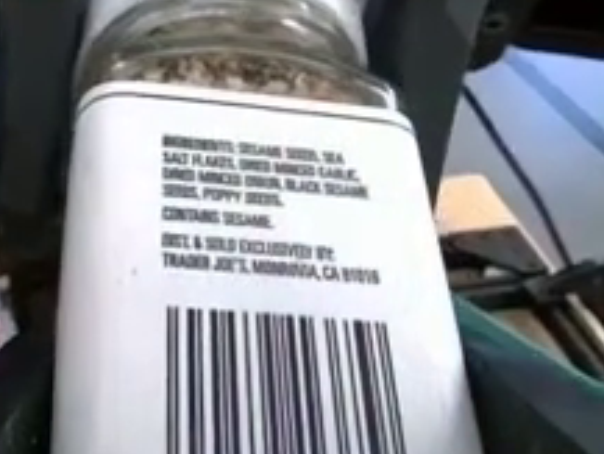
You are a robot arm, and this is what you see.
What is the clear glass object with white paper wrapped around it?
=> It is a jar of seasoning made with sesame seeds, salt flakes and other dried ingredients.
How long would a straight line from the point at [185, 151] to the label at [249, 343] be? Use a full sentence.
=> The estimated distance from the label at [249, 343] to the point at [185, 151] is 0.025 meters.
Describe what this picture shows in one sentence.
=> A close-up, slightly blurry view of a glass seasoning jar from Trader Joe's, with its ingredients list and barcode facing the camera and dark equipment around it.
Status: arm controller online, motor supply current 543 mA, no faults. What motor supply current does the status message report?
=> 543 mA
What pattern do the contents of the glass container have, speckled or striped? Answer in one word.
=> Speckled
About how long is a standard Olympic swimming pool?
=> About 50 metres
